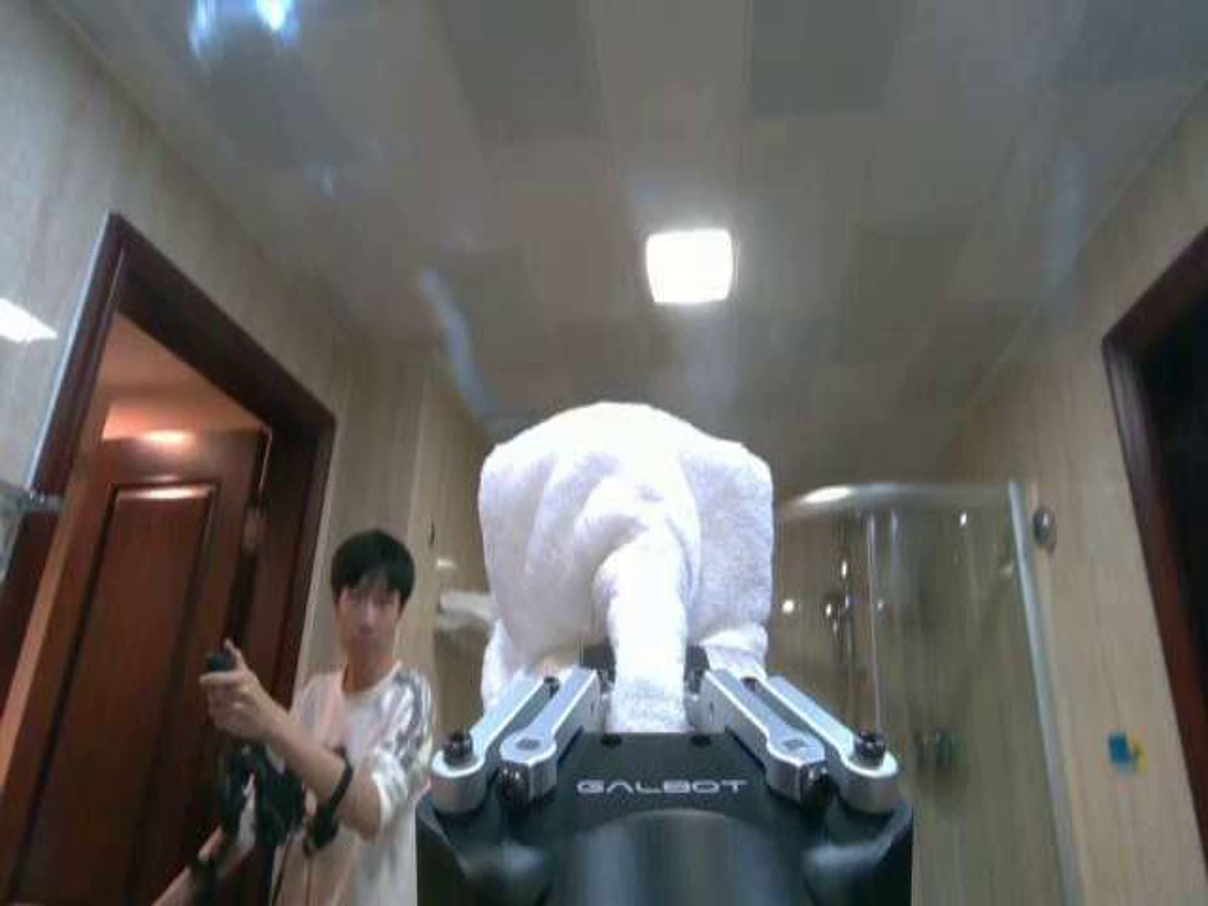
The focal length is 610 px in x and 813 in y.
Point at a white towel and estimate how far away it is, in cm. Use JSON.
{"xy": [627, 520], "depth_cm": 20.1}
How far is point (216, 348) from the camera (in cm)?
161.4
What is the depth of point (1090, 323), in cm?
159.4
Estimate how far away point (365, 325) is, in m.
2.031
